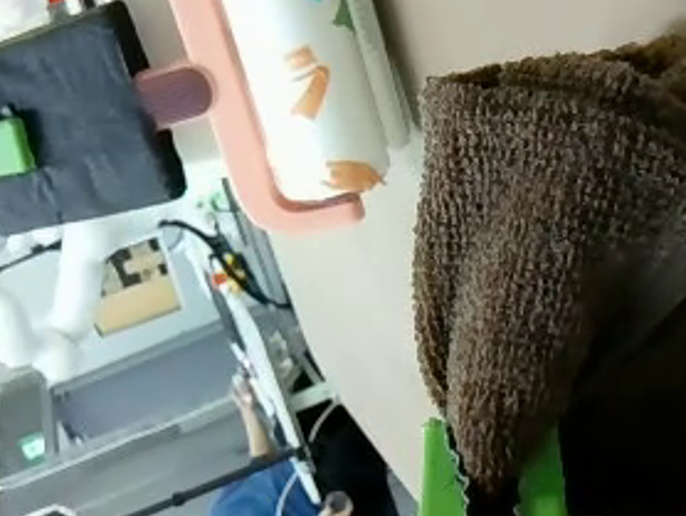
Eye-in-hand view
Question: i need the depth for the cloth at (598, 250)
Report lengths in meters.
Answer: ~0.12 m.

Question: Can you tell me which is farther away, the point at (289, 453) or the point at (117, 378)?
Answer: The point at (117, 378).

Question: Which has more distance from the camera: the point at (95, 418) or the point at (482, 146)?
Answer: The point at (95, 418).

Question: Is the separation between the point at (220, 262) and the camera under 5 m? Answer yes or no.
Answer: Yes.

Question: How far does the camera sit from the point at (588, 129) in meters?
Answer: ~0.11 m.

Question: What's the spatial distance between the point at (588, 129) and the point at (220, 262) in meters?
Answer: ~2.35 m.

